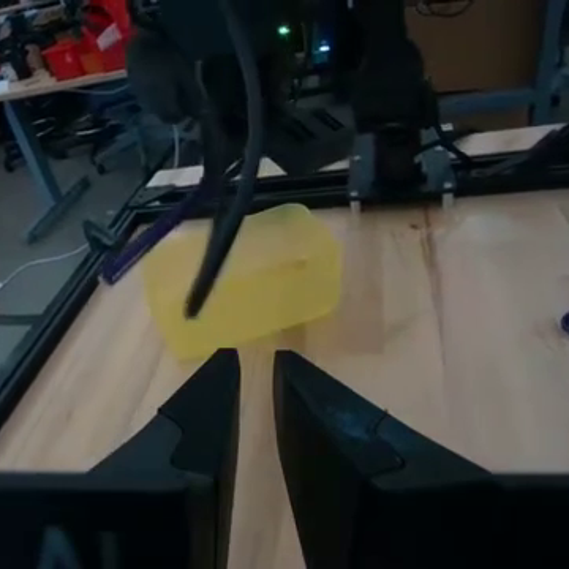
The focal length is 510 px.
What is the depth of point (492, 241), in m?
0.532
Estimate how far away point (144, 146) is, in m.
3.193
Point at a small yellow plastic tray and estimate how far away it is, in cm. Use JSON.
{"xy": [274, 293], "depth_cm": 47.7}
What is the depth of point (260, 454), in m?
0.388
